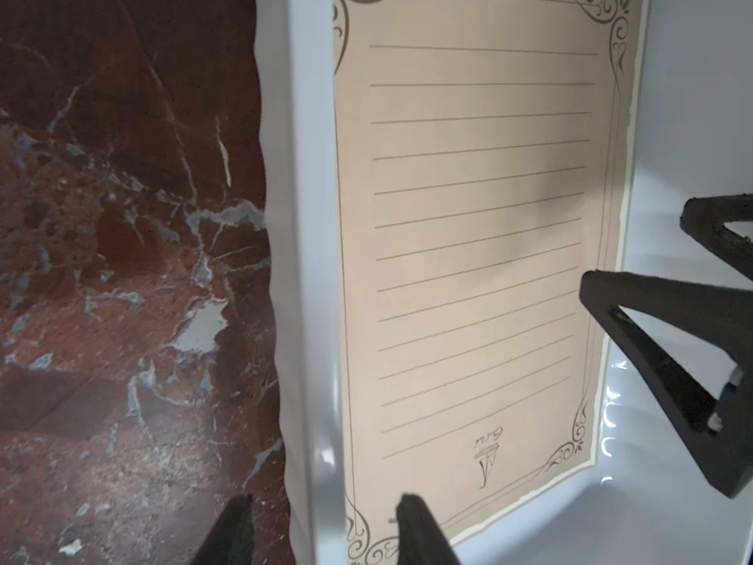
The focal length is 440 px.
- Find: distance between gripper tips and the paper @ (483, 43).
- 17 centimetres
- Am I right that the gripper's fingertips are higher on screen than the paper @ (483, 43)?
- no
